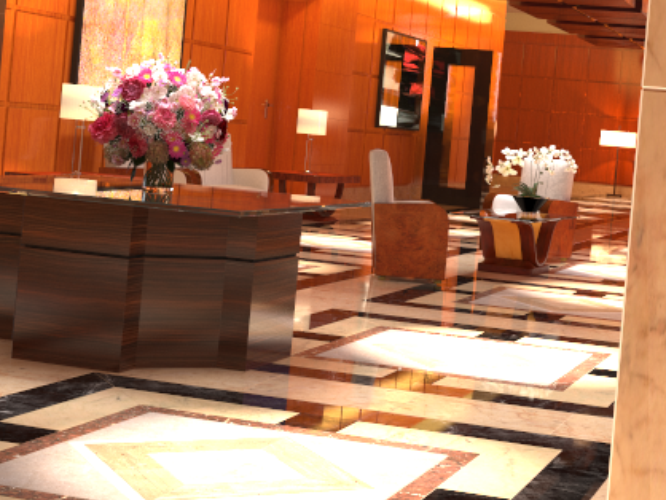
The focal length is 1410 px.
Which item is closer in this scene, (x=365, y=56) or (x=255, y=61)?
(x=255, y=61)

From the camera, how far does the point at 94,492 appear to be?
4277 mm

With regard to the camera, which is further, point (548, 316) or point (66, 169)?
point (66, 169)

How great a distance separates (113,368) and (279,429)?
1167 mm

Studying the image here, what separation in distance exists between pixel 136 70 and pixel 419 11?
619 inches

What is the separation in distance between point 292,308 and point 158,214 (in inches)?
36.1

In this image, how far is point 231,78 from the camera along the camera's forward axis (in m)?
15.9

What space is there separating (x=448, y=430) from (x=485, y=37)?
2092 centimetres

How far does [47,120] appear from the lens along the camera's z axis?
12568mm

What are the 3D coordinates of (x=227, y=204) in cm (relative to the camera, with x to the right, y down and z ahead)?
(-45, -20, 614)

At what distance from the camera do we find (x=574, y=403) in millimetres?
6156

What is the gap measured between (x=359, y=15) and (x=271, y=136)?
259 centimetres

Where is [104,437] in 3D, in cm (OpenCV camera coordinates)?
(-77, 63, 498)

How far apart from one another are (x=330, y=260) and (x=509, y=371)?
505cm

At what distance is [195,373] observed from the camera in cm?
628

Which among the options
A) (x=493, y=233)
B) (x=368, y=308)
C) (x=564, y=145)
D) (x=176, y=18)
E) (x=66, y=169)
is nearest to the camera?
(x=368, y=308)

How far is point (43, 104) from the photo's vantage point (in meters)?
12.5

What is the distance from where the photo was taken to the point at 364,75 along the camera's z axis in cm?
1995

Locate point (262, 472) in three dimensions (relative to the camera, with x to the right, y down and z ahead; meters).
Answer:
(-0.22, 0.70, 4.63)

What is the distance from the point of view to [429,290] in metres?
10.1

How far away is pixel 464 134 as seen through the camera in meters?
25.1

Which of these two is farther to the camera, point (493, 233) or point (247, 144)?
point (247, 144)

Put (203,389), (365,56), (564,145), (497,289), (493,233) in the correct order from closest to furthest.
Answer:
(203,389)
(497,289)
(493,233)
(365,56)
(564,145)
